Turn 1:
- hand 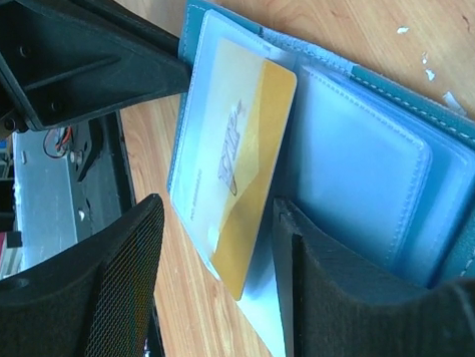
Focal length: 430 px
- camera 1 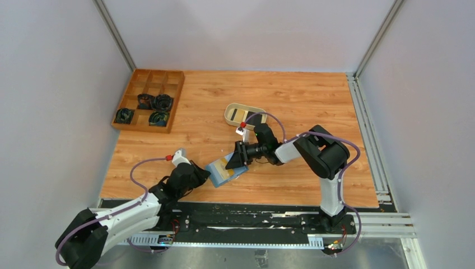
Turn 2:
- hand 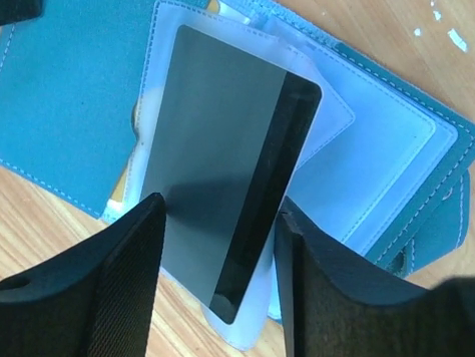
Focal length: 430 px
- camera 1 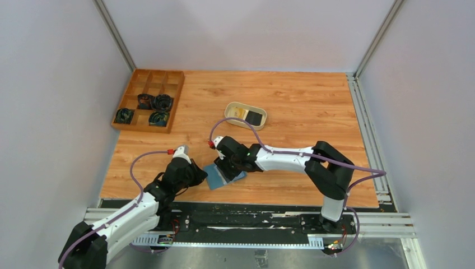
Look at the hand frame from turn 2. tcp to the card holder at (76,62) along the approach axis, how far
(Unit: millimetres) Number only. 37
